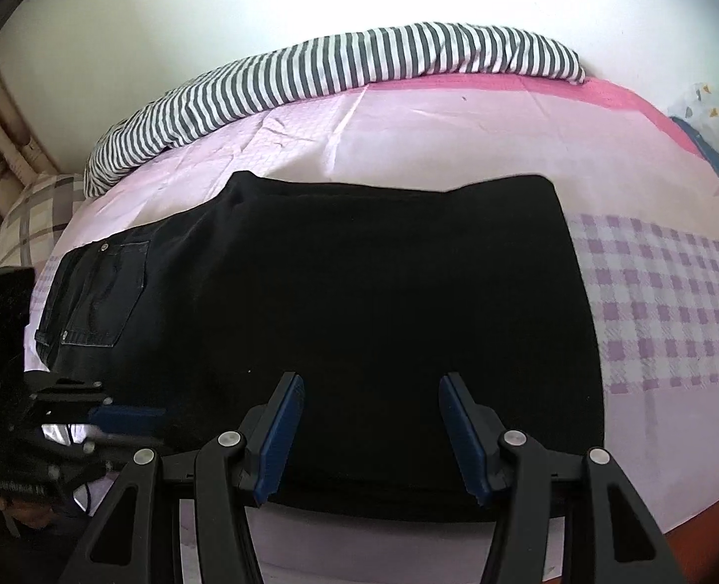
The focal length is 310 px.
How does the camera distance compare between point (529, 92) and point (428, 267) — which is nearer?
point (428, 267)

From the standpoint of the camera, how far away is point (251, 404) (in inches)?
5.88

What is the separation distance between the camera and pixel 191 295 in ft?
0.67

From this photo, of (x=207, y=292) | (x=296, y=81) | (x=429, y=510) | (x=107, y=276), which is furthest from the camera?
(x=296, y=81)

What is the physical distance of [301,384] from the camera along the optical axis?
0.378ft

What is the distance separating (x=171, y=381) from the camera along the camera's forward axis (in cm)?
16.9

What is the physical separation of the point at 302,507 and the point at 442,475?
0.07 m

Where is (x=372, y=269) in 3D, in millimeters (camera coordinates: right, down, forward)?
(8, -13, 177)

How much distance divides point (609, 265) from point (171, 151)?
649 mm

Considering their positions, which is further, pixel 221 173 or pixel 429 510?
pixel 221 173

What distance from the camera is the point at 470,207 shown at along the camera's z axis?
18.5 cm

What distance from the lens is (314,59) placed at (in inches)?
13.63

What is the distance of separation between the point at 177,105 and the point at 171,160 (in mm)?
97

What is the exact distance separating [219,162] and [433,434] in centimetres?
39.5

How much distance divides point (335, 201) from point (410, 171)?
0.08m

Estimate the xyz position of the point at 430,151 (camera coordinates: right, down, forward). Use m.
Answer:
(0.064, -0.129, 0.256)

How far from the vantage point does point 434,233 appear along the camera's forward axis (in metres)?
0.18

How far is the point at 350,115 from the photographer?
0.33 m

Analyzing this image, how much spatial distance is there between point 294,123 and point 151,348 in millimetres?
322

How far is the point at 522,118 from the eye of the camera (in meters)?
0.27

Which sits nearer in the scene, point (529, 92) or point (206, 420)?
point (206, 420)

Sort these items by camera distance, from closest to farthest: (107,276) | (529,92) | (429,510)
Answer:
(429,510), (107,276), (529,92)

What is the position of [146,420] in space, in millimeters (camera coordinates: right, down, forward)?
(-129, 75, 139)
